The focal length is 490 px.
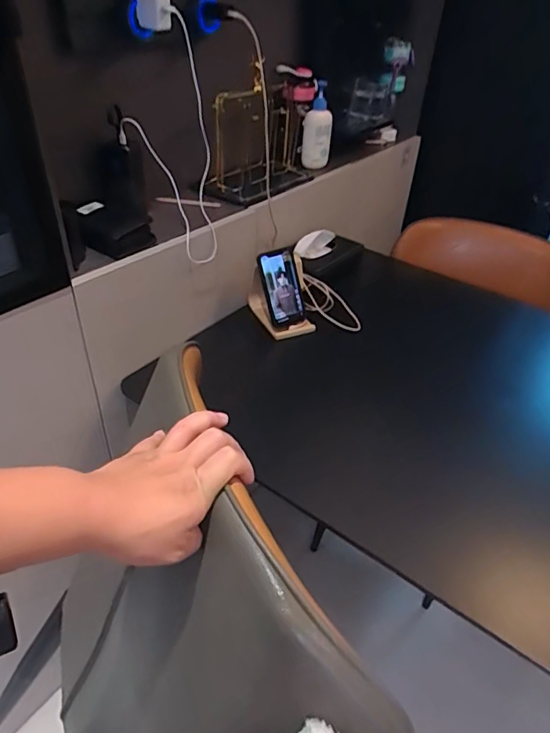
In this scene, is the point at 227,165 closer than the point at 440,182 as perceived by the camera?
Yes

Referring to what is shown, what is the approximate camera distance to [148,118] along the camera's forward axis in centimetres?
89.6

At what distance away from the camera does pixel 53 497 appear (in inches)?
11.40

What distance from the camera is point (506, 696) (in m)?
1.149

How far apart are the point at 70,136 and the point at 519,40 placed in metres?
1.106

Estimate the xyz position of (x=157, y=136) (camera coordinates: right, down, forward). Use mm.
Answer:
(-222, -435, 936)

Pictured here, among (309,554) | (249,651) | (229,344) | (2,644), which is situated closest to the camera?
(2,644)

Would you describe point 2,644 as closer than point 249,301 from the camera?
Yes

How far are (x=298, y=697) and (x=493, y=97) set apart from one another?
148.8cm

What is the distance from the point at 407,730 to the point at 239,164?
102.3cm

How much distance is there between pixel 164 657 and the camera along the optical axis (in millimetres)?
421

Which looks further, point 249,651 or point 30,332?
point 30,332

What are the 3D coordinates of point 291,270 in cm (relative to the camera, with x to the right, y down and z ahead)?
(3.3, -19.0, 98.0)

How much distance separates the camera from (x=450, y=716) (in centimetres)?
117.2

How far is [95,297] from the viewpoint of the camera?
2.518ft

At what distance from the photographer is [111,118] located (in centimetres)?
76.6

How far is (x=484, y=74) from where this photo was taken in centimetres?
129.0

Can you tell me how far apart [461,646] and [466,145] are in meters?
1.370

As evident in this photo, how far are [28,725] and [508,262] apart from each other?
1535mm

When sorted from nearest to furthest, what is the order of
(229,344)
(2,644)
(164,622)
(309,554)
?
1. (2,644)
2. (164,622)
3. (229,344)
4. (309,554)

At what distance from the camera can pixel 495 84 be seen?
51.14 inches

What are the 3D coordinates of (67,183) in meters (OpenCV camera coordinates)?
(-0.366, -0.323, 0.873)

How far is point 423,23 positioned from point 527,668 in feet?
5.185
